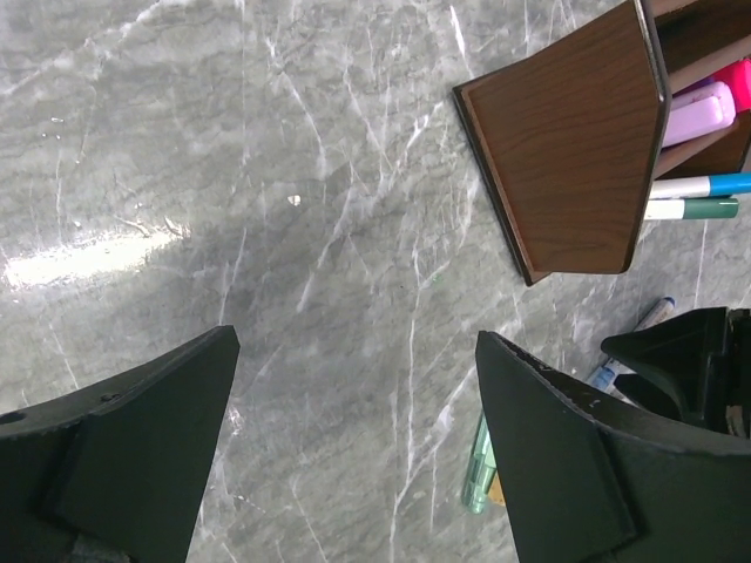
Q: Horizontal alignment with the blue-tipped pen at (704, 185) requires moving which way, left or right?
A: Right
Q: What is the distance that the fingertips are from the green-tipped pen at (692, 209)?
A: 25.9 centimetres
Q: How far forward is the blue-tipped pen at (704, 185), measured from the fingertips along where the gripper points?
A: 14.5 centimetres
Q: Sideways distance, fingertips to the pink-purple highlighter at (701, 115)?
A: Right 17.1 centimetres
